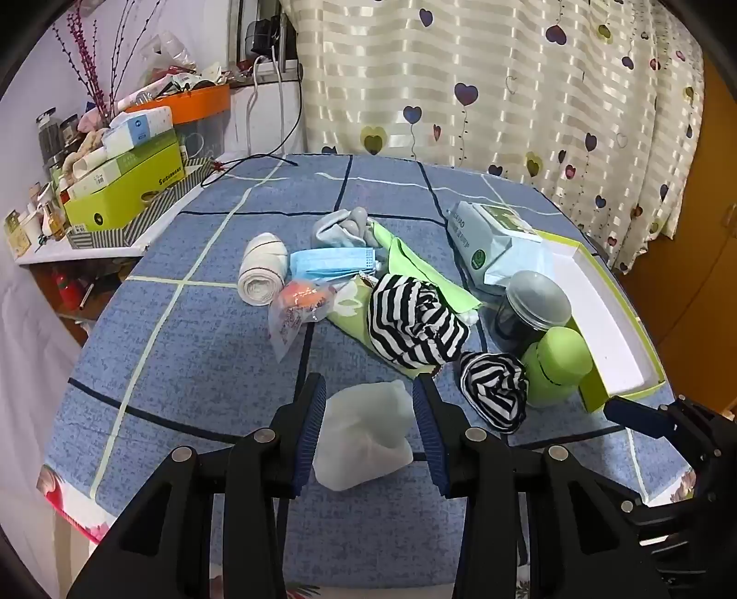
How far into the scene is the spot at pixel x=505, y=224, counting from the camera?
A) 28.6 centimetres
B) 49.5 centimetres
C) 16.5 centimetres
A

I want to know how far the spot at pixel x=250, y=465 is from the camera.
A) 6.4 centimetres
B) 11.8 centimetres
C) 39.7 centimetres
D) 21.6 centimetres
A

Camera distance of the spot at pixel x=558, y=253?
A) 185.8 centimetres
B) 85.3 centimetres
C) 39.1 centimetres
C

